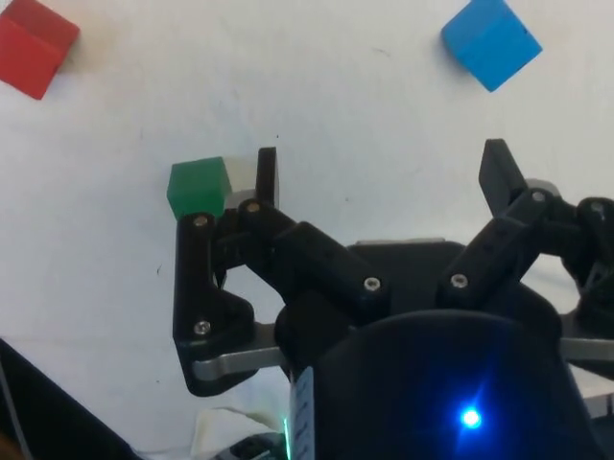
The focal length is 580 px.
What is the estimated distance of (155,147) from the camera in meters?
0.545

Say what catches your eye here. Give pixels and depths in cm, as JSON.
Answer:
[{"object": "green cube", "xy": [198, 190], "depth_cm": 52.2}]

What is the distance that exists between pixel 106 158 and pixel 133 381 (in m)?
0.358

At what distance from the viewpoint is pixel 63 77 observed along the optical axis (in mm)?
495

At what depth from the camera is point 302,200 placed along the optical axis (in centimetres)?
59.6

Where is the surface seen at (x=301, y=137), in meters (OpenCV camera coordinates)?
(-0.007, -0.096, 0.546)

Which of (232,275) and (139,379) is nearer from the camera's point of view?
(232,275)

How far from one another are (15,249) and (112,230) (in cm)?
10.6

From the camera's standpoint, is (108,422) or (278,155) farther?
(108,422)

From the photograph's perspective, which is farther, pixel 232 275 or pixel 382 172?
pixel 232 275

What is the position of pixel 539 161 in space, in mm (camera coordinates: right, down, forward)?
(228, -78, 582)

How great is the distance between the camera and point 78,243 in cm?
61.8

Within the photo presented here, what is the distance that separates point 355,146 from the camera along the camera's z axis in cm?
55.6

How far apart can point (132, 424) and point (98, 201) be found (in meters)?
0.410

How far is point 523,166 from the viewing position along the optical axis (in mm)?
585

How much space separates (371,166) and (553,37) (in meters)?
0.191

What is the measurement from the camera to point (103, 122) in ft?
1.723

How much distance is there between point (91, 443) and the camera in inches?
34.62
